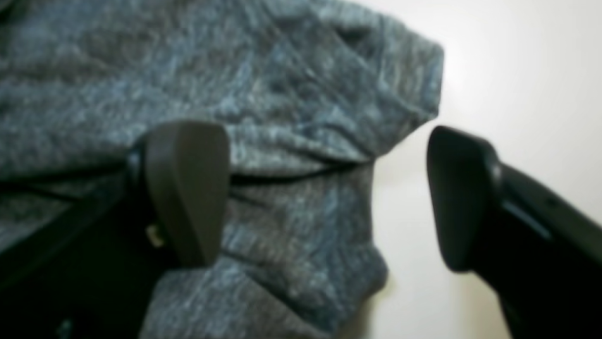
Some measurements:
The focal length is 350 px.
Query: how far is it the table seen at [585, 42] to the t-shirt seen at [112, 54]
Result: Straight line: 0.216 metres.
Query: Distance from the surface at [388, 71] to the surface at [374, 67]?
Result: approx 0.006 metres
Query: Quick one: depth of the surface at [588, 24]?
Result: The camera is 0.159 metres from the surface at [588, 24].
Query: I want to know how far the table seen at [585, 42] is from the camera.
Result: Depth: 0.158 metres.
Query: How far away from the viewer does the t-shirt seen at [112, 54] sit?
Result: 0.148 metres or so.
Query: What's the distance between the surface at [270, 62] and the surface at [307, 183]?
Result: They're about 0.053 metres apart.
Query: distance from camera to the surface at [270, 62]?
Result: Looks like 0.148 metres.
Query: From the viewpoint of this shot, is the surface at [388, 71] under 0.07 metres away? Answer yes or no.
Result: no
